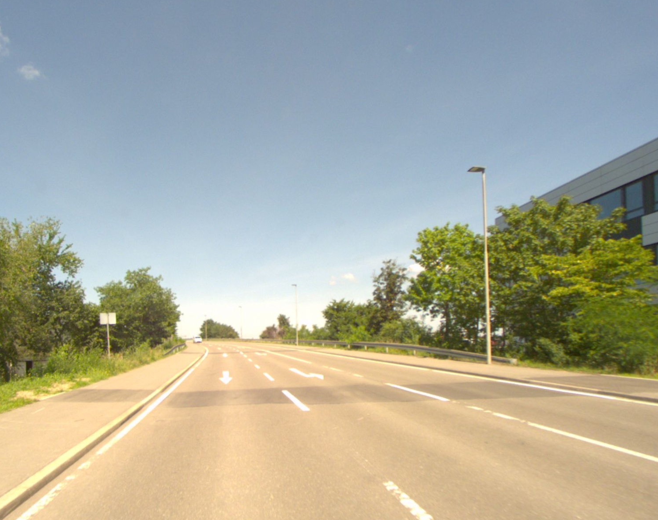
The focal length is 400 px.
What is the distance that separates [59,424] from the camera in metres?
6.17

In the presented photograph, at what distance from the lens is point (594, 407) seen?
30.8 feet

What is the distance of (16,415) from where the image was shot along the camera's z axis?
6.70 m

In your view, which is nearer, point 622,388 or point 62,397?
point 62,397

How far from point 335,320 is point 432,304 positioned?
59.3 ft

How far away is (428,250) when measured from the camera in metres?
27.8

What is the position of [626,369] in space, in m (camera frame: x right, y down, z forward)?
(8.34, 3.34, 13.55)

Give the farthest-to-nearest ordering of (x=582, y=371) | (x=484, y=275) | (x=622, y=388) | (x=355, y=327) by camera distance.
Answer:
(x=355, y=327), (x=484, y=275), (x=582, y=371), (x=622, y=388)

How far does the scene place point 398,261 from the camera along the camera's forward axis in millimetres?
35444

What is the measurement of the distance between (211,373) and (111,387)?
6282 mm

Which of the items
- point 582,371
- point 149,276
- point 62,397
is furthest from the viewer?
point 149,276

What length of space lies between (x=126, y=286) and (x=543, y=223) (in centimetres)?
3478

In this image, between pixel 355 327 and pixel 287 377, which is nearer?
pixel 287 377

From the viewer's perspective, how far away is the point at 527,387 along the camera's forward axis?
12.2 m

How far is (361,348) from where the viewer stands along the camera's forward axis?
3456 cm

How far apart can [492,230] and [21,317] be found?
21.1 metres

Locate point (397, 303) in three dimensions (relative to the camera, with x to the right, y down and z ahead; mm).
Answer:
(5362, 3796, 35784)

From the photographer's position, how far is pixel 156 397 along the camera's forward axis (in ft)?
32.7

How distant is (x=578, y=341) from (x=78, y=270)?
67.2 feet

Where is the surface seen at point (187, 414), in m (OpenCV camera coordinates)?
(-3.09, 3.34, 8.01)

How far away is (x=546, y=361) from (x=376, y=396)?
8.99m

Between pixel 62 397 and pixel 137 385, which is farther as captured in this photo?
pixel 137 385

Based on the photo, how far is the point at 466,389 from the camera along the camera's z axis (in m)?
12.4
